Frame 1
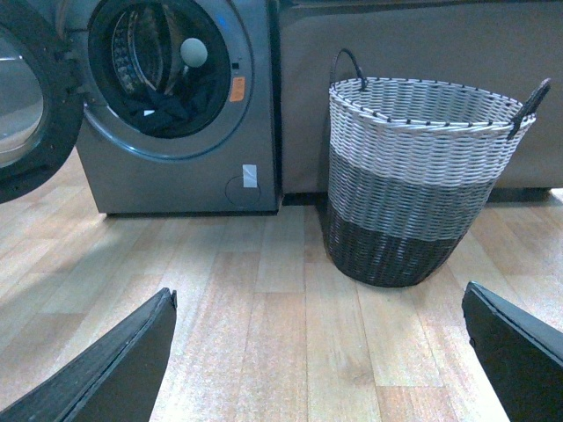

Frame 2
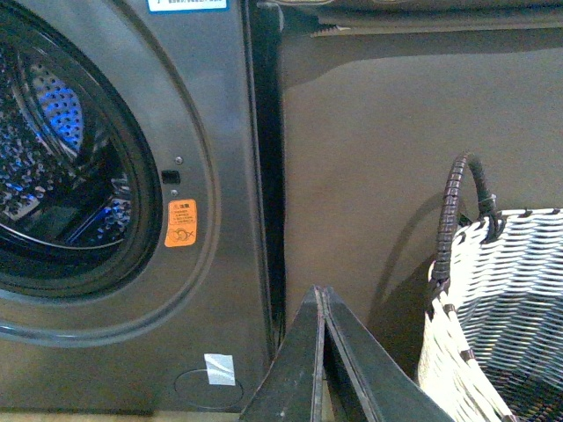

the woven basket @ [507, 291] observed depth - 40.9 centimetres
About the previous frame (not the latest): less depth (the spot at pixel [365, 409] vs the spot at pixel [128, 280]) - The spot at pixel [365, 409]
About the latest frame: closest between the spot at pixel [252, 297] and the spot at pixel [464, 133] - The spot at pixel [464, 133]
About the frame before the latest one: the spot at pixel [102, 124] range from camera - 97.8 centimetres
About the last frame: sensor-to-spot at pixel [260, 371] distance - 50.4 centimetres
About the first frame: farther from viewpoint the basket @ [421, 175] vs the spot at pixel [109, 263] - The spot at pixel [109, 263]
